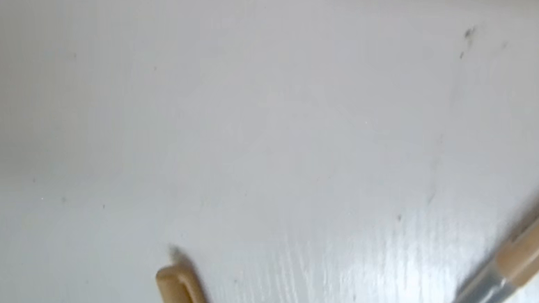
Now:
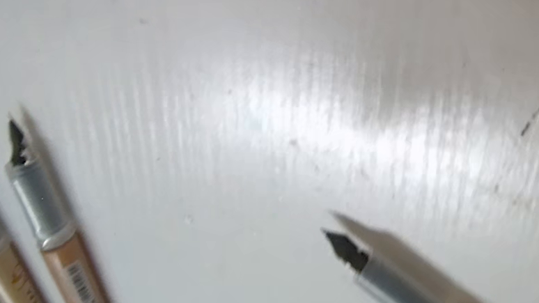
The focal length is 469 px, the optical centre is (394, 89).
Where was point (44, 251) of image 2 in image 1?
out of view
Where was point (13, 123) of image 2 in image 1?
out of view
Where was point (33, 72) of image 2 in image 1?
out of view
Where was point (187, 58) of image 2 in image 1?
out of view
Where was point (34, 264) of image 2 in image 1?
out of view
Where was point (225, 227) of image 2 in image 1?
out of view
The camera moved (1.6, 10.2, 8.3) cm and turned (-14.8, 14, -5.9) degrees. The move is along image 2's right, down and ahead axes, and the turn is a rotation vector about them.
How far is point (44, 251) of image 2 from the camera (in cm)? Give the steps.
Match in image 1: out of view, so can't triangulate
Depth ≈ 16.6 cm
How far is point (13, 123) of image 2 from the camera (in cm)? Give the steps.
Match in image 1: out of view, so can't triangulate
Depth ≈ 15.3 cm
